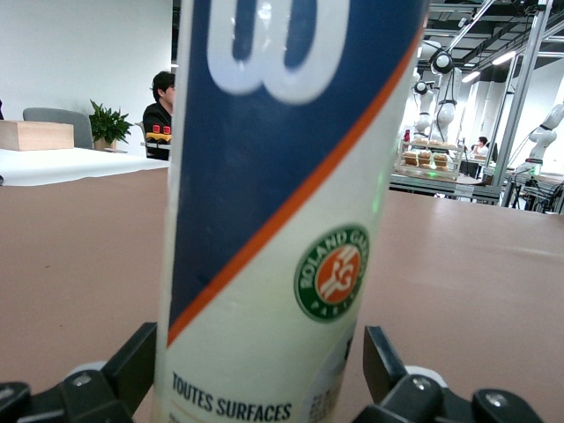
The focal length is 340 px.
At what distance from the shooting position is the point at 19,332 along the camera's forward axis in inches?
9.25

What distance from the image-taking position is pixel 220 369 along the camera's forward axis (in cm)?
9.9

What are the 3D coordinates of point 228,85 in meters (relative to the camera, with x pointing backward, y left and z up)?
(-0.081, 0.013, 0.031)

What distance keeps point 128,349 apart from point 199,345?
0.04 metres

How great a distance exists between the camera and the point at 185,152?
9.0 centimetres

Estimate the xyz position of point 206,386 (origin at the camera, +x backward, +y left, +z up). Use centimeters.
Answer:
(-10.1, 2.3, -5.1)

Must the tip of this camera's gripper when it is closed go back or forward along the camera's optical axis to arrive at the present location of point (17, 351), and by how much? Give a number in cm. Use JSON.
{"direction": "forward", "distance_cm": 5.3}

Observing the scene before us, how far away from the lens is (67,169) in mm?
875

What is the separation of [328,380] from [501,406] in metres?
0.05

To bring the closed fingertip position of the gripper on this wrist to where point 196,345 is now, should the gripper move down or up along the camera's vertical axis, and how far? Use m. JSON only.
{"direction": "up", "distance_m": 0.024}

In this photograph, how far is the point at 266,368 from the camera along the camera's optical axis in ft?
0.32

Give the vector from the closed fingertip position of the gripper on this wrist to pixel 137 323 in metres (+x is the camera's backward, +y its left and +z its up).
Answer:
(-0.096, 0.103, -0.021)

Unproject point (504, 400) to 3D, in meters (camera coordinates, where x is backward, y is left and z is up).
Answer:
(-0.095, -0.062, -0.052)

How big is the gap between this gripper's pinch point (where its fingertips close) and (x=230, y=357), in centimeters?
7.0

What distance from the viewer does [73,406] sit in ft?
0.30

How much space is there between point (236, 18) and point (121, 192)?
2.235 feet

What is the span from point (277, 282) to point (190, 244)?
26 mm

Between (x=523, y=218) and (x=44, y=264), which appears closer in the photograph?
(x=44, y=264)

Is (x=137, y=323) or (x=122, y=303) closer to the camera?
(x=137, y=323)

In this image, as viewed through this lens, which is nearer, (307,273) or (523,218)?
(307,273)

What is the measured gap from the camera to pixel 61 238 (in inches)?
16.15

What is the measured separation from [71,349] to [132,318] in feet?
0.16

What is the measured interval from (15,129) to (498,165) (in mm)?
1979

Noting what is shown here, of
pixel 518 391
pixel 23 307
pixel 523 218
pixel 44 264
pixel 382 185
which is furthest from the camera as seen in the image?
pixel 523 218

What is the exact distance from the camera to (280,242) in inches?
3.51

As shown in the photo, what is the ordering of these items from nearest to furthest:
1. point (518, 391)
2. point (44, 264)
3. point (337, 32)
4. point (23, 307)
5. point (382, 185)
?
point (337, 32), point (382, 185), point (518, 391), point (23, 307), point (44, 264)

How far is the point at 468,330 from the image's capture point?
306mm
